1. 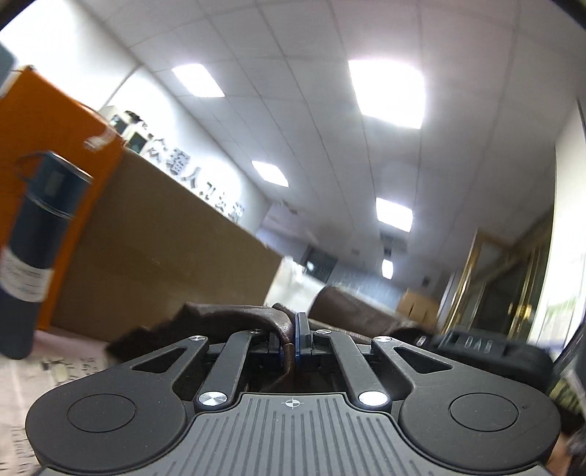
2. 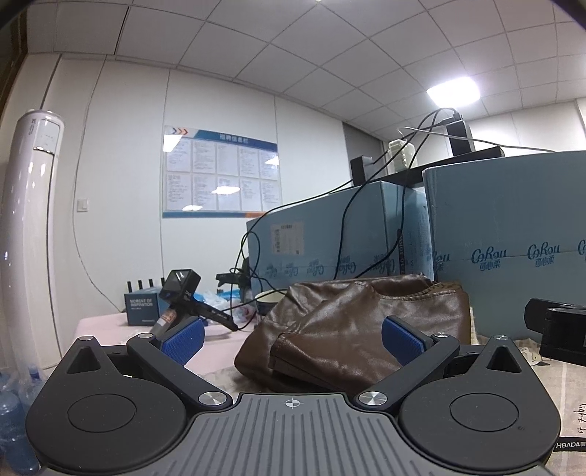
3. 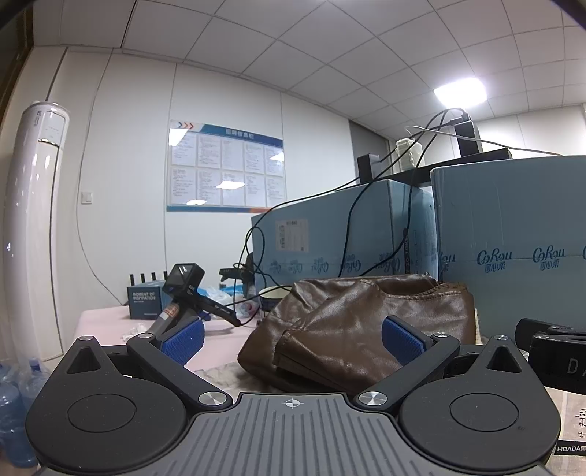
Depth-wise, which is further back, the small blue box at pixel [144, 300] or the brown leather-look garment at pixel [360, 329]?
the small blue box

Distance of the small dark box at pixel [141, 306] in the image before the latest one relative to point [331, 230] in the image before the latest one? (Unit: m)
0.55m

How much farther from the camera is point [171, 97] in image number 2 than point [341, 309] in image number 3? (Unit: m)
1.65m

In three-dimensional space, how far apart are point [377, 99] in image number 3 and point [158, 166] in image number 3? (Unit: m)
2.64m

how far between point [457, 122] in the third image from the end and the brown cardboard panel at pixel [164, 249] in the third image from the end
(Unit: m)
2.28m

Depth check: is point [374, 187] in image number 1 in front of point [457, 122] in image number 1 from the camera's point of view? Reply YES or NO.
NO

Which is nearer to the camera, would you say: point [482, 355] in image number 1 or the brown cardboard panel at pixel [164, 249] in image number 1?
point [482, 355] in image number 1

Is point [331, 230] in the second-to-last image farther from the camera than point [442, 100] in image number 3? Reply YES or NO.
NO

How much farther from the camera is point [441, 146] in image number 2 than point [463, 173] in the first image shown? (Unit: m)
1.30m

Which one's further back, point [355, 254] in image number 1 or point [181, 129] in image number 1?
point [355, 254] in image number 1

